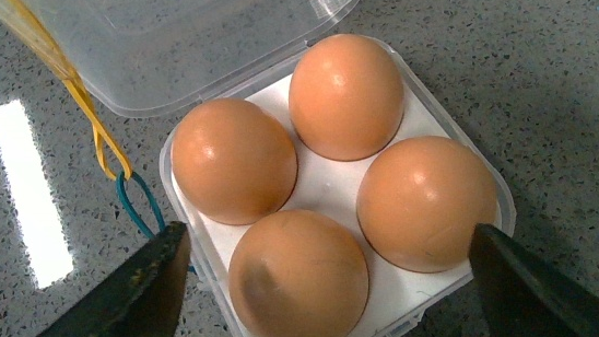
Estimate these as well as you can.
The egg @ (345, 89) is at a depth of 14.2 cm.
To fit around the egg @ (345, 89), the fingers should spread 3.9 cm.
